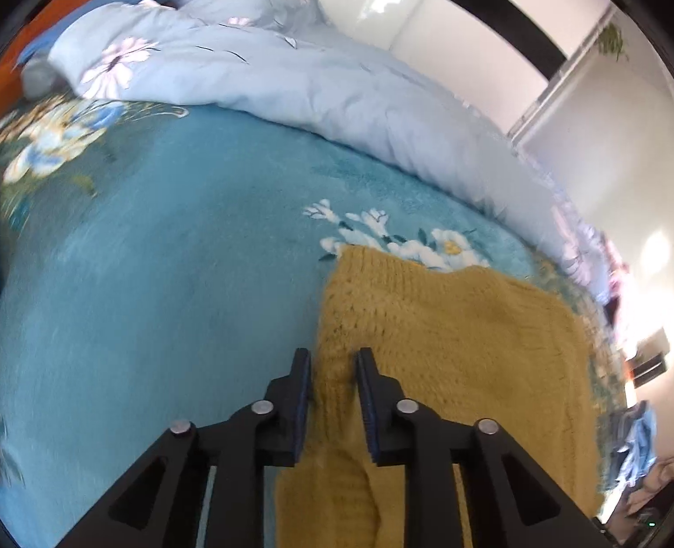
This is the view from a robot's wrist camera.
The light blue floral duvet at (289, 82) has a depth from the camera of 267 millimetres.
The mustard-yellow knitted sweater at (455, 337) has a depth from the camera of 195 millimetres.
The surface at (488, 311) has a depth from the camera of 229 millimetres.
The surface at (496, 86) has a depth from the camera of 1143 millimetres.
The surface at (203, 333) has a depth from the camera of 141 millimetres.
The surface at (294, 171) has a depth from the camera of 253 millimetres.
